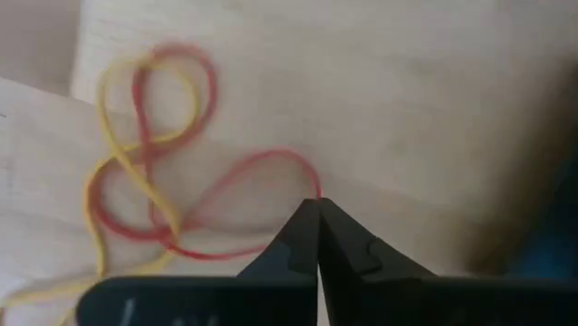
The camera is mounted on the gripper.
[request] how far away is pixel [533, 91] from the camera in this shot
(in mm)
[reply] 110
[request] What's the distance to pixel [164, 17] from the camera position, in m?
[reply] 0.094
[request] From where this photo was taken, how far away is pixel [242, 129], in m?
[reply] 0.106
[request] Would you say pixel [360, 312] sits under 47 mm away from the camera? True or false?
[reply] false
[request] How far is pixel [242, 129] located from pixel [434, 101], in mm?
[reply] 70
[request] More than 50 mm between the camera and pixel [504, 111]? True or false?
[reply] true
